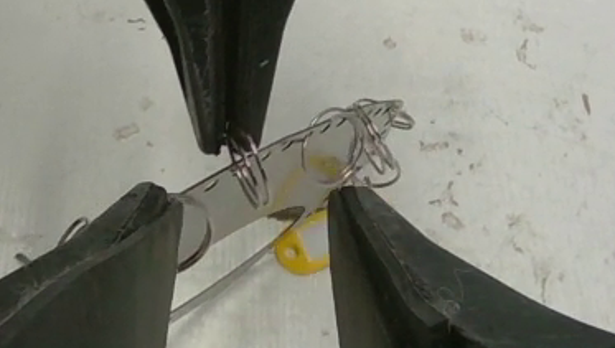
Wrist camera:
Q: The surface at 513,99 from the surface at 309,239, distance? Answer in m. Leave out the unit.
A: 0.140
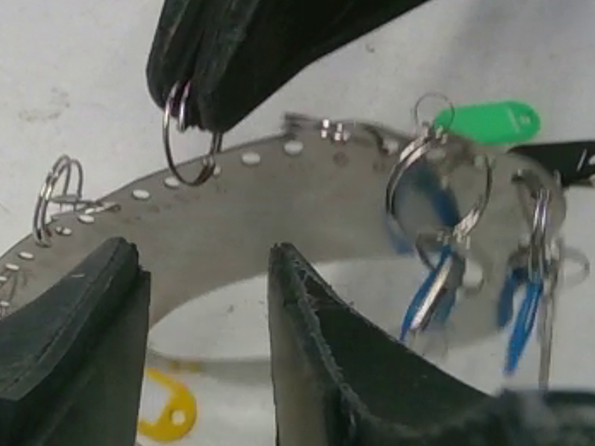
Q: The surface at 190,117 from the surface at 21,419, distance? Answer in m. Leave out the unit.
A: 0.086
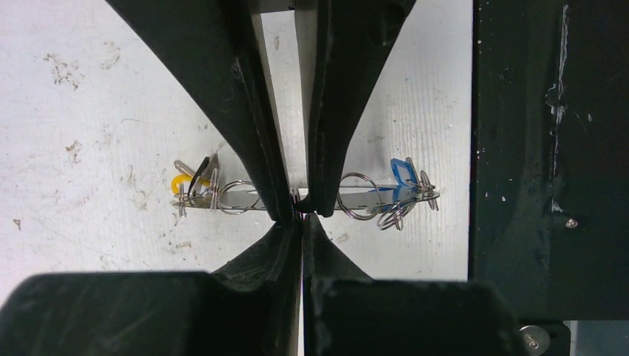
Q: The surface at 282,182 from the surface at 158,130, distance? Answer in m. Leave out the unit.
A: 0.220
